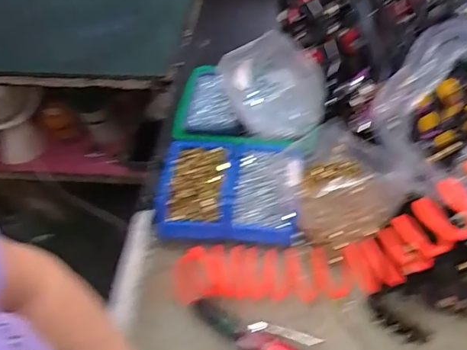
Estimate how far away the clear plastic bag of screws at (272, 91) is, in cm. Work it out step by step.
Endpoints: (251, 41), (303, 137)
Actual span: about 18.6 cm
Apparent span = sqrt((303 - 251)^2 + (137 - 41)^2) = 109 px
Focal length: about 430 px
Distance = focal length * actual span / apparent span = 430 * 18.6 / 109 = 73.4 cm
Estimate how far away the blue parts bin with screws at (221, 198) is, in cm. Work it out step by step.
Endpoints: (154, 206), (295, 207)
Actual span: about 22.8 cm
Apparent span = sqrt((295 - 154)^2 + (207 - 206)^2) = 141 px
Distance = focal length * actual span / apparent span = 430 * 22.8 / 141 = 69.5 cm
